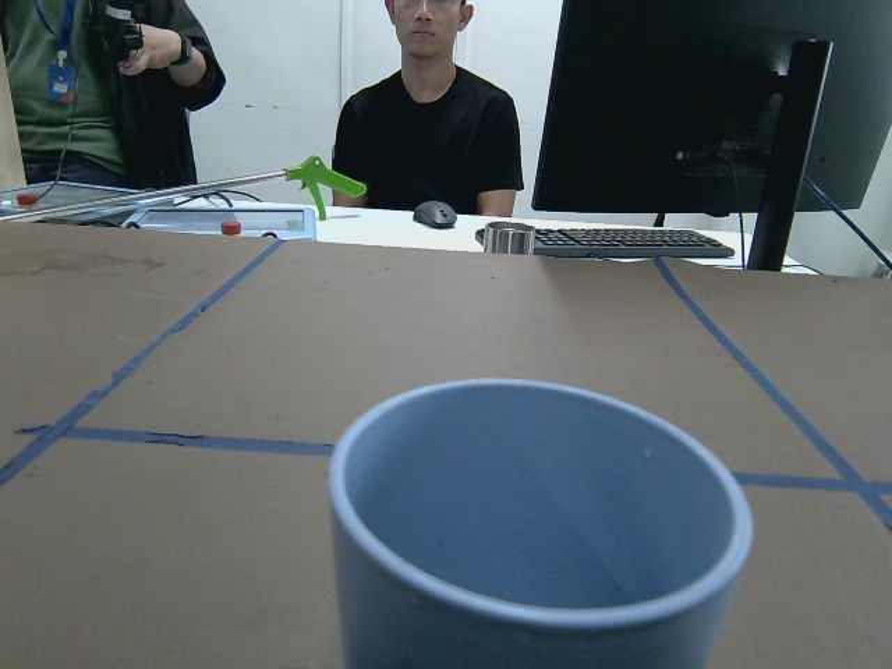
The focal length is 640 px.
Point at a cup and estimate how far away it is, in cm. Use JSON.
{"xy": [537, 544], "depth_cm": 16.8}
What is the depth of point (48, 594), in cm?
22.4
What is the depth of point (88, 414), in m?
0.338
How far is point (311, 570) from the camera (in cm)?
24.3
